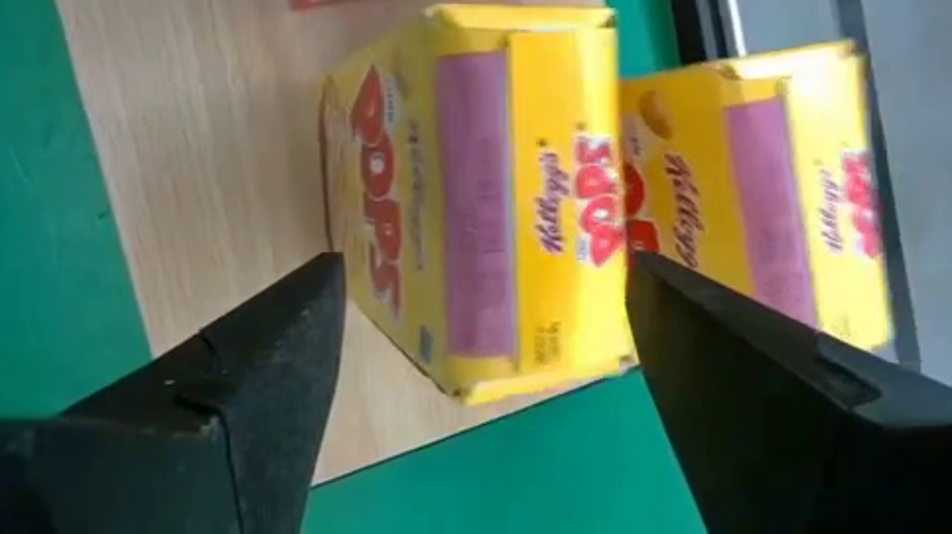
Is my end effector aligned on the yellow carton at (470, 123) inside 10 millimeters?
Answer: No
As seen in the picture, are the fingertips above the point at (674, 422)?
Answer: Yes
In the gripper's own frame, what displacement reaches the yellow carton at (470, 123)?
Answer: Left by 6 millimeters, up by 24 millimeters, forward by 15 millimeters
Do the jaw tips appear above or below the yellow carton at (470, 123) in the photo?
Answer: Below
